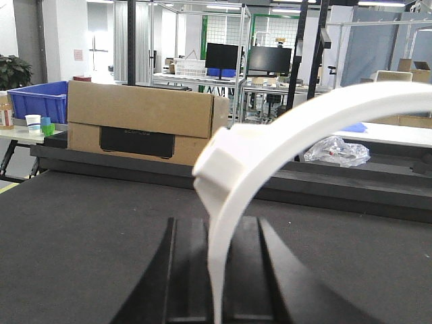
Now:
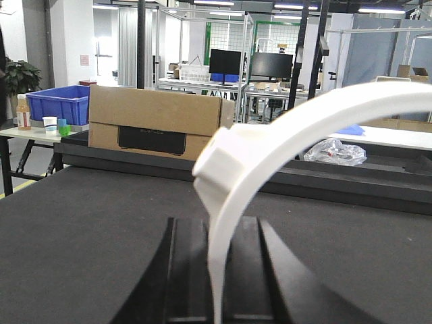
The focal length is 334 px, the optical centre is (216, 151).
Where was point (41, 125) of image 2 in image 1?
[24, 124]
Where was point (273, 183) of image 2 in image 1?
[270, 190]
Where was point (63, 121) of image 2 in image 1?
[47, 119]
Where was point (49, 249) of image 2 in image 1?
[9, 274]
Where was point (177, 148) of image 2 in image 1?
[165, 151]
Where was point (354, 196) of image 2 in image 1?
[360, 204]
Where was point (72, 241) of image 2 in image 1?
[37, 264]
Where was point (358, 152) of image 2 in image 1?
[361, 151]
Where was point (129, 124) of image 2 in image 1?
[112, 124]
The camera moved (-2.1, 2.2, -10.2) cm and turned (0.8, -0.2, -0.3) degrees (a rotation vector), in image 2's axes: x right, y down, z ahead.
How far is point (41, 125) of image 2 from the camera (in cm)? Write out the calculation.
Match in image 1: (24, 124)
Lens distortion: small
Without the rotation = (24, 124) rotated by (-0.8, 0.2, 0.3) degrees = (26, 128)
Disparity in x = 26 - 41 = -15 px
Pixels from centre = 26 - 216 = -190 px
Depth = (focal length · move right - pixels from centre · move ahead) / disparity = (334 · (-2.1) - (-190) · (-10.2)) / (-15) = (-701.4 - 1938) / (-15) = -2639.4 / (-15) = 176.0 cm
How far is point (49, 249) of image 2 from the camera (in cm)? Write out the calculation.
Match in image 1: (9, 274)
Lens distortion: small
Without the rotation = (9, 274) rotated by (-0.8, 0.2, 0.3) degrees = (9, 278)
Disparity in x = 9 - 49 = -40 px
Pixels from centre = 9 - 216 = -207 px
Depth = (focal length · move right - pixels from centre · move ahead) / disparity = (334 · (-2.1) - (-207) · (-10.2)) / (-40) = (-701.4 - 2111.4) / (-40) = -2812.8 / (-40) = 70.3 cm
